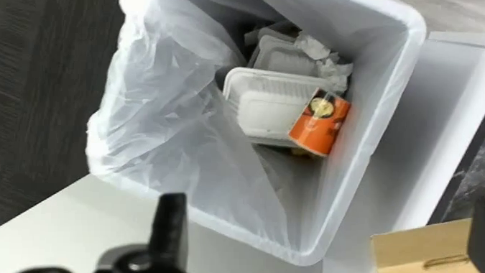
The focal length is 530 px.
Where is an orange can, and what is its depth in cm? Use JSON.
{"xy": [313, 133], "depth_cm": 100.4}
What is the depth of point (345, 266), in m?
1.101
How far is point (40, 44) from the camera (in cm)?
159.0
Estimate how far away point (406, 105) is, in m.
1.167
